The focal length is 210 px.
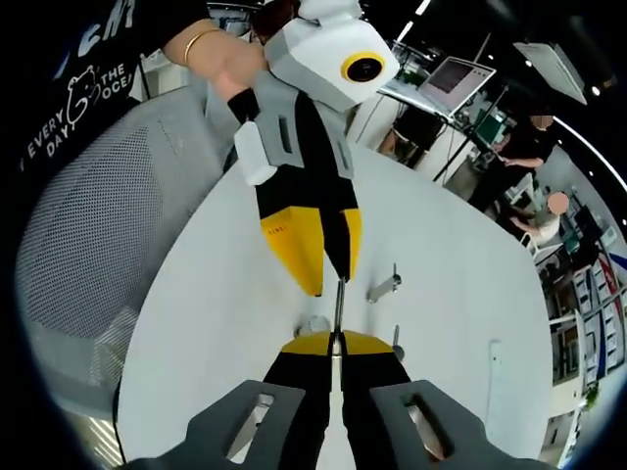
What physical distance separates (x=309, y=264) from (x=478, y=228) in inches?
23.83

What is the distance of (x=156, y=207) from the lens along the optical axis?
0.702 ft

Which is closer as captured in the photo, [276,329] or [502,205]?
[276,329]

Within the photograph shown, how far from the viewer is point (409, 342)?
0.243 metres

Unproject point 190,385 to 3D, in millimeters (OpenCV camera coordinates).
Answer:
(-140, 150, 138)

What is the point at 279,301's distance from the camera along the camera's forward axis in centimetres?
22.7

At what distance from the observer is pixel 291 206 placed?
8.9cm

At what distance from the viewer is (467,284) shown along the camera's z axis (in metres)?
0.345

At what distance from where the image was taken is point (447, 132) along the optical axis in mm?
1518

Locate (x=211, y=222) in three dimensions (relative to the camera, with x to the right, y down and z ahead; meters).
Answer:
(-0.158, -0.023, 0.251)

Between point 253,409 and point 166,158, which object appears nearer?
point 253,409

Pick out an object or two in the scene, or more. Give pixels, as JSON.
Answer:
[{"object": "thin cotter pin", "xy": [338, 308]}]

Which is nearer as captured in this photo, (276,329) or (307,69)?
(307,69)

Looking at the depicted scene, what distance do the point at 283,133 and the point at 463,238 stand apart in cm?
49.1

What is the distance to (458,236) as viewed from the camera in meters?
0.423

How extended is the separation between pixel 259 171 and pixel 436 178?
2.121 meters

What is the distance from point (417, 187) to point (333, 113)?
406mm

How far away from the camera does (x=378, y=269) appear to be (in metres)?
0.295
